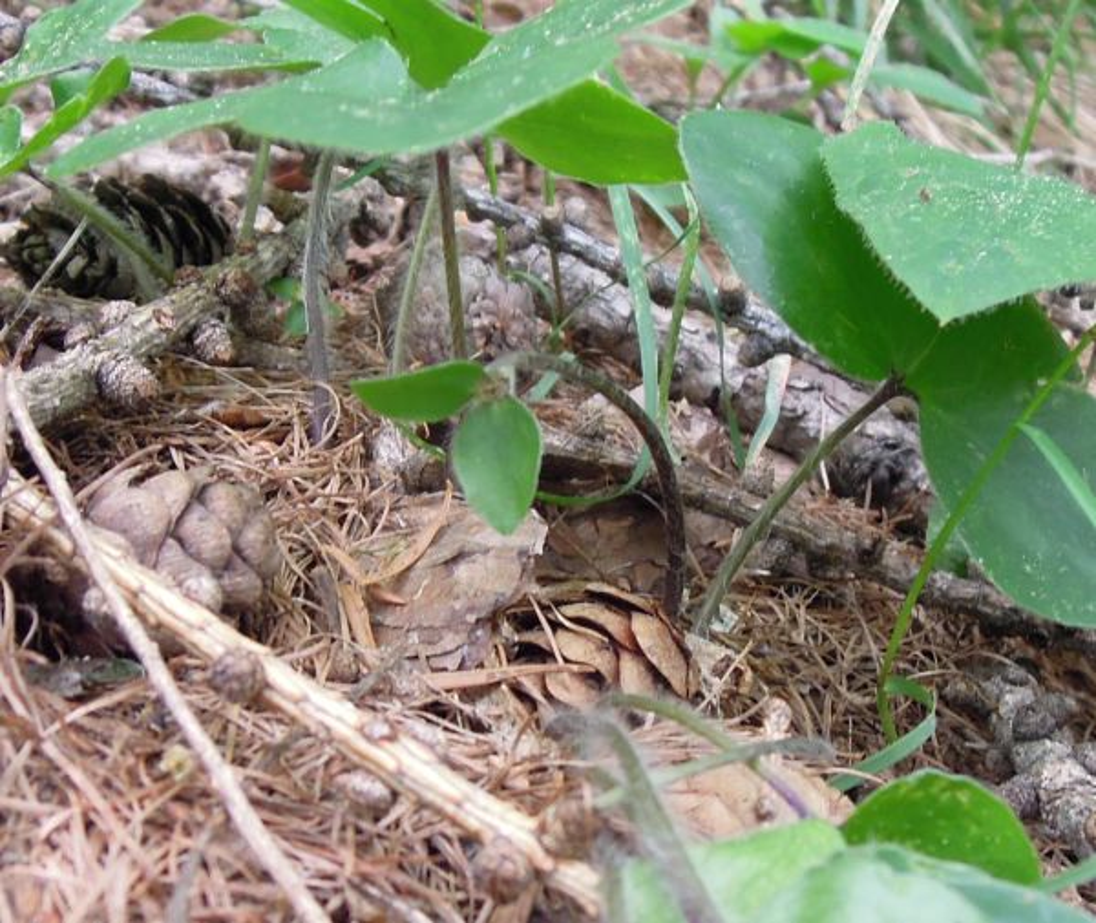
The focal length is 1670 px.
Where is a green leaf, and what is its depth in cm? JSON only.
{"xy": [800, 242], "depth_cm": 23.4}
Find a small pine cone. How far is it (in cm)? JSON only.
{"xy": [196, 534], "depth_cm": 21.8}
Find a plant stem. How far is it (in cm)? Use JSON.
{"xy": [948, 534], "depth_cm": 23.4}
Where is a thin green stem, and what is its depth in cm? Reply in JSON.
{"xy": [316, 300], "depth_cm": 26.0}
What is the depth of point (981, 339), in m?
0.239
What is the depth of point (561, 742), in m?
0.213
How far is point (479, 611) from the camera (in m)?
0.233
